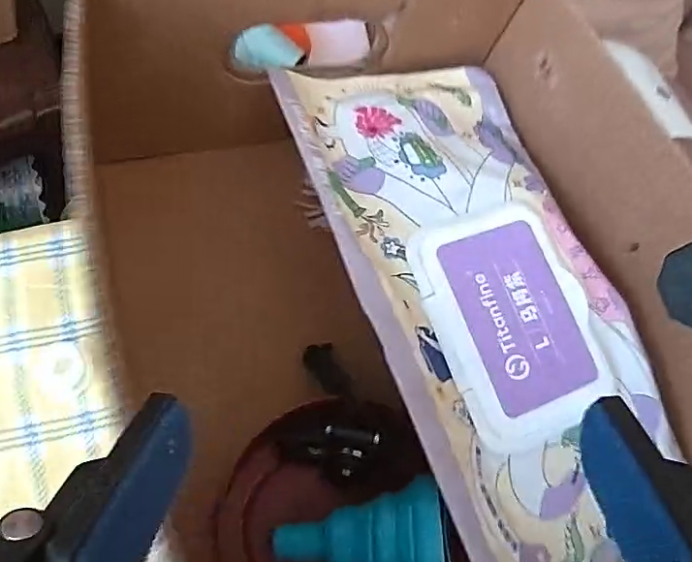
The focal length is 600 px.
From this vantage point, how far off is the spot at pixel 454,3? It's 306 millimeters away.
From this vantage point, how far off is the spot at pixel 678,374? It's 272 millimeters away.
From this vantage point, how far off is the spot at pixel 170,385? It's 276 millimeters away.
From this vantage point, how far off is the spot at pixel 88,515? It's 77 millimeters away.
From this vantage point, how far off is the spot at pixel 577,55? It's 291 millimeters away.
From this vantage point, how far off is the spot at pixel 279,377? It's 294 millimeters away.
